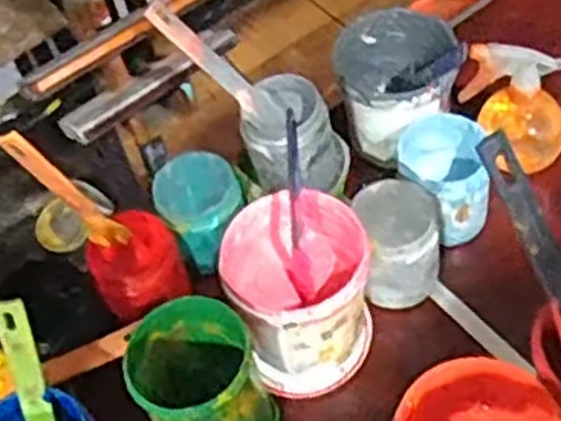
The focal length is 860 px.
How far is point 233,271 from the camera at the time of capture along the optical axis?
78.5 centimetres

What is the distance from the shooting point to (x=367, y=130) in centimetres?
89.9

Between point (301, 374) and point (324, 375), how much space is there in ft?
0.07

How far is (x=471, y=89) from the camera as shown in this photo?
0.86m

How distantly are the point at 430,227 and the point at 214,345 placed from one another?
22.0cm

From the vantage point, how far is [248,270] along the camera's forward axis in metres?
0.79

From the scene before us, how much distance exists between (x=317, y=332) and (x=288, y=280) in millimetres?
70

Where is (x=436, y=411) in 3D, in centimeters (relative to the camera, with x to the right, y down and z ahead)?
(12.0, 15.3, 67.5)

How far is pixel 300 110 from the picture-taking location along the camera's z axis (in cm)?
83.8

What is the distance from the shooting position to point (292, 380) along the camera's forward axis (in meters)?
0.81

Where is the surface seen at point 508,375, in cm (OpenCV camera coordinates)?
(17.4, 12.5, 66.5)

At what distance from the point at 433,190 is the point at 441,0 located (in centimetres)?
86.3

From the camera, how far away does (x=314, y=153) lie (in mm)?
820

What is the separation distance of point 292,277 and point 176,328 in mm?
116

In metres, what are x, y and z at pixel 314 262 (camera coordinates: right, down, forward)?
(0.031, 0.046, 0.789)

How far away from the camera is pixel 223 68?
0.81m

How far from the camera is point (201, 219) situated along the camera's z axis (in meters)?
0.83
